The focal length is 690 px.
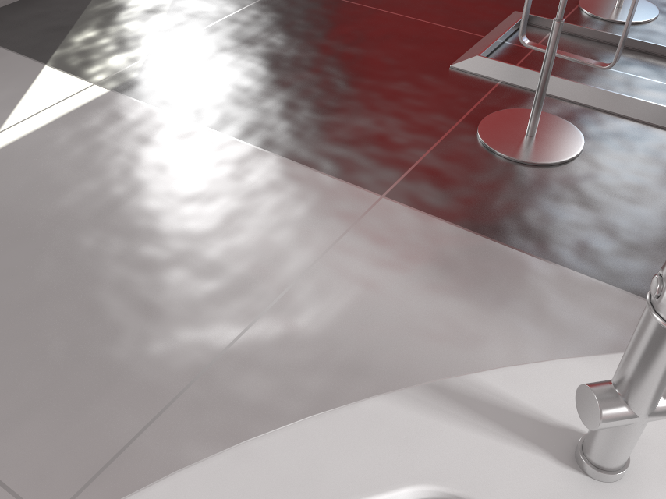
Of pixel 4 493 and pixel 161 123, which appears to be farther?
pixel 161 123

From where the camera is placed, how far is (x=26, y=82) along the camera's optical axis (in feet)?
10.2

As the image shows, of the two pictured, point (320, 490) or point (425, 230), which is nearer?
point (320, 490)

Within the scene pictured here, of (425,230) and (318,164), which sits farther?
(318,164)

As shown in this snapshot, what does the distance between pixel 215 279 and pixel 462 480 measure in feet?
5.12

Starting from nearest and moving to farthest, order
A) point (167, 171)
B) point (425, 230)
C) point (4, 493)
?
point (4, 493)
point (425, 230)
point (167, 171)

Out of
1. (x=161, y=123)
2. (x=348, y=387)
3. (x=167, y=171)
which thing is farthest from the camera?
(x=161, y=123)

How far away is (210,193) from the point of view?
2488mm

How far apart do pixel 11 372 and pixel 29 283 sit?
14.0 inches

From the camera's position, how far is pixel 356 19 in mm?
3696

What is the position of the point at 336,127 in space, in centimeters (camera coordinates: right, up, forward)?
(1, 50, 286)

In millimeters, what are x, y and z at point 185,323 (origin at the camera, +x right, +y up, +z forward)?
(-430, -215, 2005)

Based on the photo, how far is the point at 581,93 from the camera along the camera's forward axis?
121 inches

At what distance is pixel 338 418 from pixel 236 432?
108cm

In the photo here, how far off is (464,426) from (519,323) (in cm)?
139

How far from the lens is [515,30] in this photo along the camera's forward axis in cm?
360

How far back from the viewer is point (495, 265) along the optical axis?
223 cm

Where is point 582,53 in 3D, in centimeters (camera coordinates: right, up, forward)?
(122, 96, 344)

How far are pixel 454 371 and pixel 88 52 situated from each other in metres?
2.46

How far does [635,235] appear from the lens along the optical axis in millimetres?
2372

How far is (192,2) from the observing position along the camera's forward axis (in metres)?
3.84

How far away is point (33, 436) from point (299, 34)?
2.49 m

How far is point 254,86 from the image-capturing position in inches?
122
